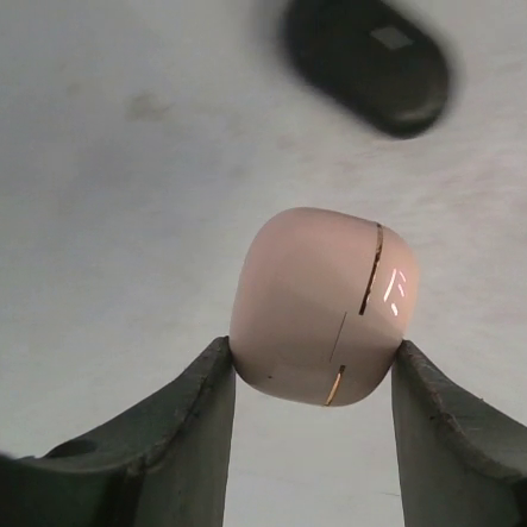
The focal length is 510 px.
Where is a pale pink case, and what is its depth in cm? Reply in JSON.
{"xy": [328, 276], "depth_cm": 12.2}
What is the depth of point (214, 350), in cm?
13.2
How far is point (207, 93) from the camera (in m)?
0.19
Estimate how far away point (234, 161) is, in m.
0.20
